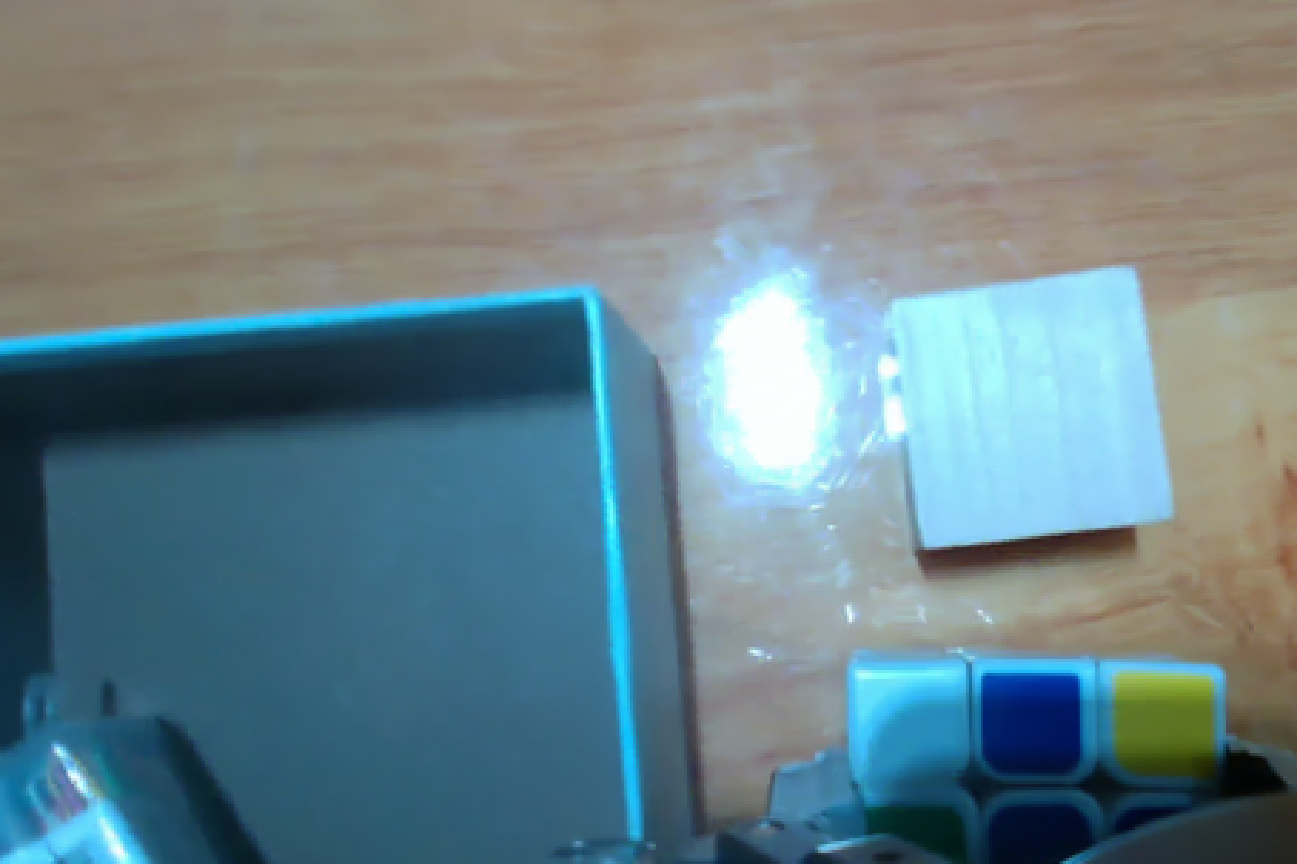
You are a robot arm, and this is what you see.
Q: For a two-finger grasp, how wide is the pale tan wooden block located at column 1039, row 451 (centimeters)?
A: 4.8
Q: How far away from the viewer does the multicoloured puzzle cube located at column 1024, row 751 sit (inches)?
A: 6.8
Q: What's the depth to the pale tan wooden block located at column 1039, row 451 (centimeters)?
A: 24.7
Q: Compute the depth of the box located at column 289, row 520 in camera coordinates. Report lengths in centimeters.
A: 29.8
